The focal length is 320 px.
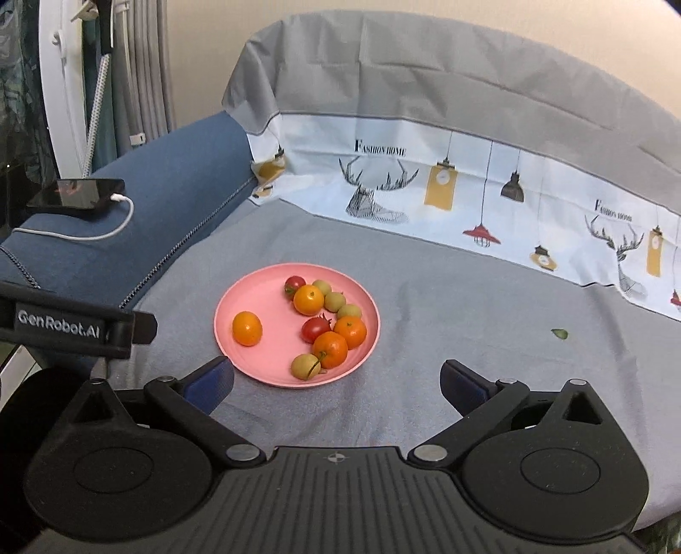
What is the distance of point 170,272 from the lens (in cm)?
41.4

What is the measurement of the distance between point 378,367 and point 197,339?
0.221 meters

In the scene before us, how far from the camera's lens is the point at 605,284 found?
1.517 feet

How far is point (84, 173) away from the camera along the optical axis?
0.593 metres

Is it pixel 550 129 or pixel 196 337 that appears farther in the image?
pixel 550 129

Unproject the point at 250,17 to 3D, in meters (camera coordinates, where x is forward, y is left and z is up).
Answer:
(0.666, 0.258, 0.791)

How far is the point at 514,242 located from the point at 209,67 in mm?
1014

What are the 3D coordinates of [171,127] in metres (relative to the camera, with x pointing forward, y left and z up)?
(0.921, 0.592, 0.562)

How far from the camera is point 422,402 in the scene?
0.321 metres

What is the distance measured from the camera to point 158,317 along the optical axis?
36.6cm

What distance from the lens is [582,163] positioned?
1.792 feet

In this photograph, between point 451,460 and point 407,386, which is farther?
point 407,386

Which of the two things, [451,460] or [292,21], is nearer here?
[451,460]

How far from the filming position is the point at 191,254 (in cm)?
45.1

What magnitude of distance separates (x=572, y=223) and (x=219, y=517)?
796 millimetres

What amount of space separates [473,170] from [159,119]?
97.8cm

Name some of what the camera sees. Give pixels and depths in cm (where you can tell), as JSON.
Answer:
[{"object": "pink plate", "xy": [255, 307]}, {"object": "red tomato", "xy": [316, 329], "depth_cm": 36.1}]

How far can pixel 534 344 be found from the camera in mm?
386
